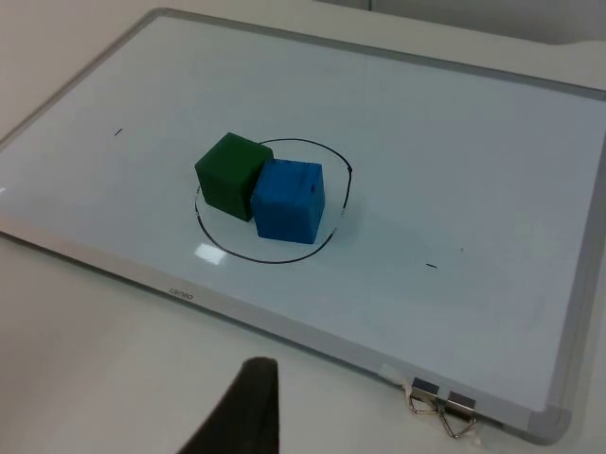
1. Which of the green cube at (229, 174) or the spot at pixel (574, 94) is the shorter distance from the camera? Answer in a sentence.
In the comparison between the green cube at (229, 174) and the spot at pixel (574, 94), the closer to the camera is the green cube at (229, 174).
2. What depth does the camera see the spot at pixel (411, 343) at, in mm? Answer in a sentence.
The spot at pixel (411, 343) sits 423 millimetres from the camera.
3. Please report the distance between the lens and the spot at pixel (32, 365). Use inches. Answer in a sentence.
In camera coordinates, the spot at pixel (32, 365) has a depth of 17 inches.
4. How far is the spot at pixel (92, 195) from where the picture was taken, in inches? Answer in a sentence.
The distance between the lens and the spot at pixel (92, 195) is 22 inches.
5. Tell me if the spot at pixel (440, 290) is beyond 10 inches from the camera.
Yes.
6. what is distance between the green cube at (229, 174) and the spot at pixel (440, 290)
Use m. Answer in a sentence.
A string stretched from the green cube at (229, 174) to the spot at pixel (440, 290) would measure 0.20 metres.
